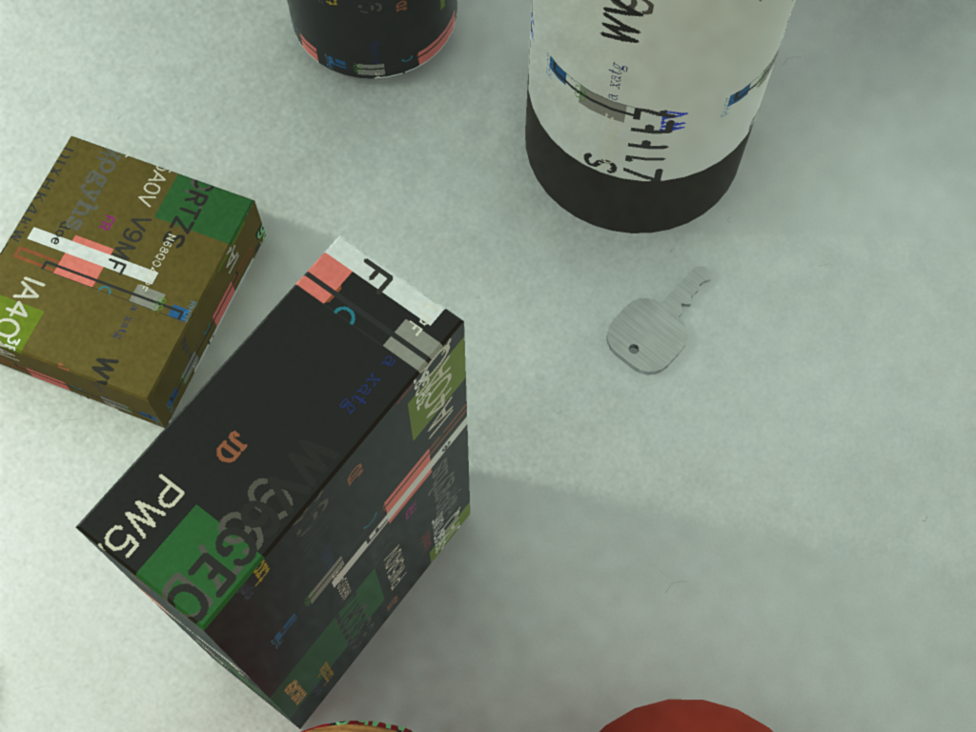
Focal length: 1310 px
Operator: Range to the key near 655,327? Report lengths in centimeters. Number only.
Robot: 49.6
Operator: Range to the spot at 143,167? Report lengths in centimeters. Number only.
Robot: 49.3
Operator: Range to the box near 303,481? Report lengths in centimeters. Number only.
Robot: 30.1
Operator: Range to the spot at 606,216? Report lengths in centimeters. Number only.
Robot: 50.7
